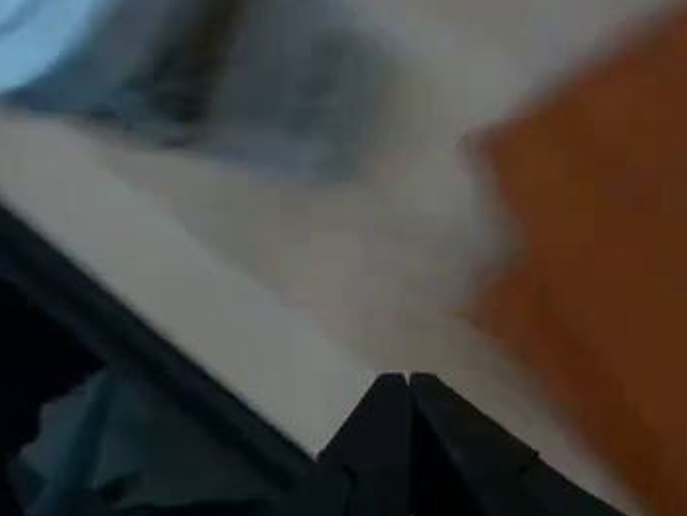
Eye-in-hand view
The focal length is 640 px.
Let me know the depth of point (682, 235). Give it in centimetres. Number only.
14.8
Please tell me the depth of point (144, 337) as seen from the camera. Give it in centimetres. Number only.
20.2
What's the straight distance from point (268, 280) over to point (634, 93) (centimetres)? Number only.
10.8
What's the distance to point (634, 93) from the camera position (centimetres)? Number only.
15.1
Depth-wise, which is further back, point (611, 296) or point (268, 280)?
point (268, 280)
